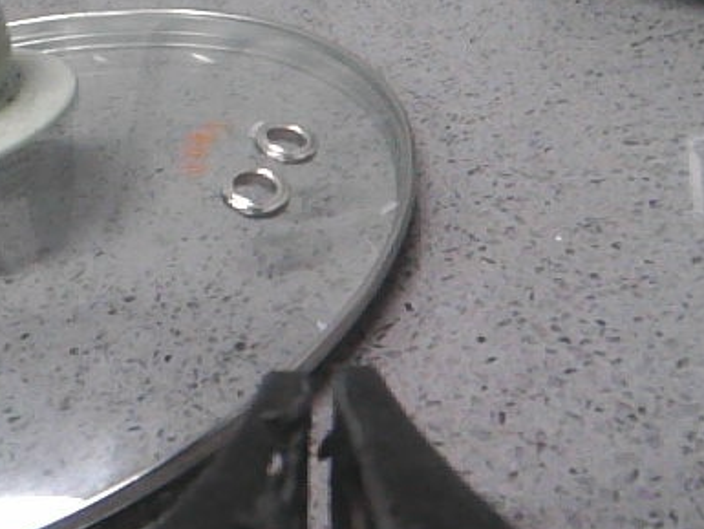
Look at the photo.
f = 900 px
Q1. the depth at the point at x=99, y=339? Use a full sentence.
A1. The distance from the camera to the point at x=99, y=339 is 20.6 cm.

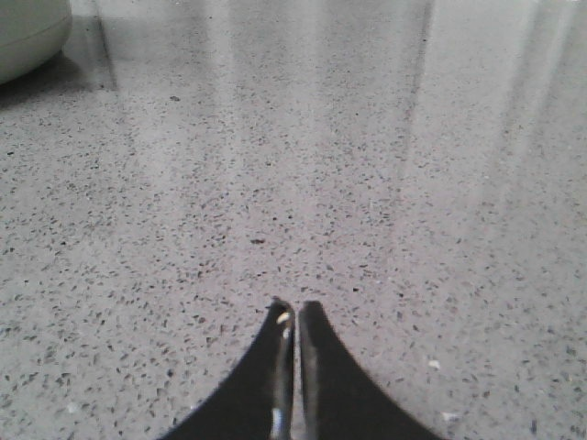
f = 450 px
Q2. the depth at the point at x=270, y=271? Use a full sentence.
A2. The distance from the camera to the point at x=270, y=271 is 18.7 cm.

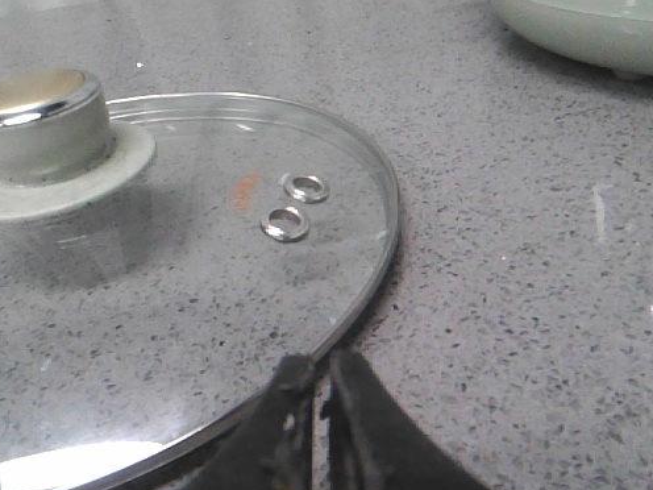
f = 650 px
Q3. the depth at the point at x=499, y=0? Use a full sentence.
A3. The distance from the camera to the point at x=499, y=0 is 33.9 cm.

